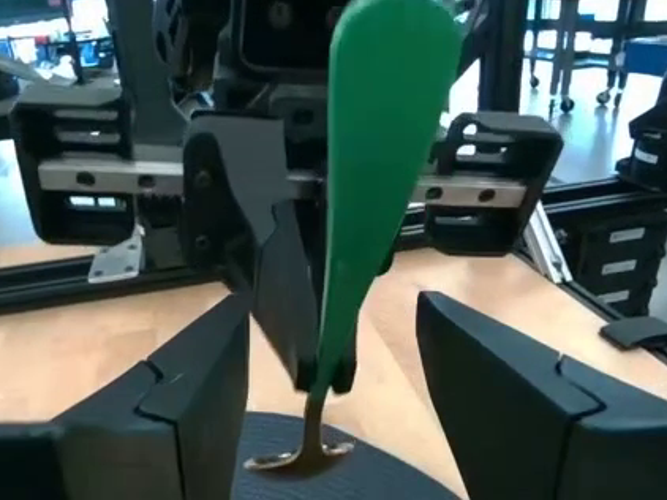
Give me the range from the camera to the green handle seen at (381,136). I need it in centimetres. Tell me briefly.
Somewhere near 7.2 cm.
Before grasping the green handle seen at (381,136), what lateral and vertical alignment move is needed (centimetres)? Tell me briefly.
0.4 cm right and 4.2 cm up.
